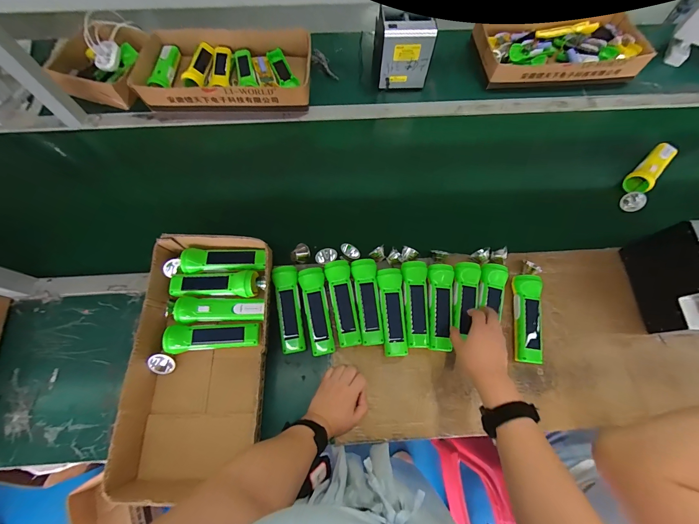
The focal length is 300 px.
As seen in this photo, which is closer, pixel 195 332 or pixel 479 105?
pixel 195 332

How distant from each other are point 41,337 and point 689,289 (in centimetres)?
116.0

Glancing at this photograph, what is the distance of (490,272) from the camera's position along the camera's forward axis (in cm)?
59.2

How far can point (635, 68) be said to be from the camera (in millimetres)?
769

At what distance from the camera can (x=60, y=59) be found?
0.803 metres

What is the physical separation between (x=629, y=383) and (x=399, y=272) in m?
0.470

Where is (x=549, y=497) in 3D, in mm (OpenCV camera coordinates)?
(198, 232, 296)

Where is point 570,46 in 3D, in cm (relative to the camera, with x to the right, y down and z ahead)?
(59.3, -58.0, 80.6)

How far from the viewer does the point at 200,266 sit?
22.61 inches

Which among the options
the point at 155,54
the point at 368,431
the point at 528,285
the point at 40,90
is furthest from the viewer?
the point at 155,54

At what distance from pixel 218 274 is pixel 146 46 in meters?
0.669

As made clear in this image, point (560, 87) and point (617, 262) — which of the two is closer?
point (617, 262)

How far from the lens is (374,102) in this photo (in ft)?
2.715

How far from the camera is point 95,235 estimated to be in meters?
1.027

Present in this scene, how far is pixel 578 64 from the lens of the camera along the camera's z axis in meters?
0.765

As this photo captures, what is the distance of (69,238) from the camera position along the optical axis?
3.138 ft

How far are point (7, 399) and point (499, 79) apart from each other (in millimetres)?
1259

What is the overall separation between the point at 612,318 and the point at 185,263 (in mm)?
846

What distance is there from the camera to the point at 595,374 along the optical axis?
1.852 ft

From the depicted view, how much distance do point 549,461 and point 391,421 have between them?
26.2 centimetres

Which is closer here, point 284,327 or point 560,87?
point 284,327

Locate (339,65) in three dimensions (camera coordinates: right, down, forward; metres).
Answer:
(-0.028, -0.545, 0.830)

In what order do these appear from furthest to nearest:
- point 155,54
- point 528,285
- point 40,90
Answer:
point 155,54
point 40,90
point 528,285
